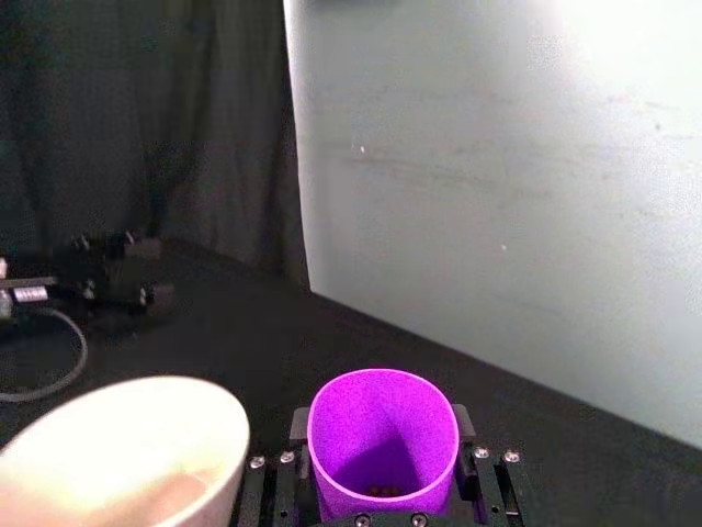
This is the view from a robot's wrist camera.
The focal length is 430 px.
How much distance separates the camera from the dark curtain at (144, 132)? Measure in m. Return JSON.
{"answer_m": 0.815}
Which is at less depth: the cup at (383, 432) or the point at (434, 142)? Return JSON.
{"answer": "cup at (383, 432)"}
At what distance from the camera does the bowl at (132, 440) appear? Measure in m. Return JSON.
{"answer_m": 0.295}
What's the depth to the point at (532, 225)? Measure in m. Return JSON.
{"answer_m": 0.689}
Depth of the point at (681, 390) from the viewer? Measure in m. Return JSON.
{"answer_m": 0.609}
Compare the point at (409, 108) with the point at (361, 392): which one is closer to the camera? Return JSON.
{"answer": "point at (361, 392)"}
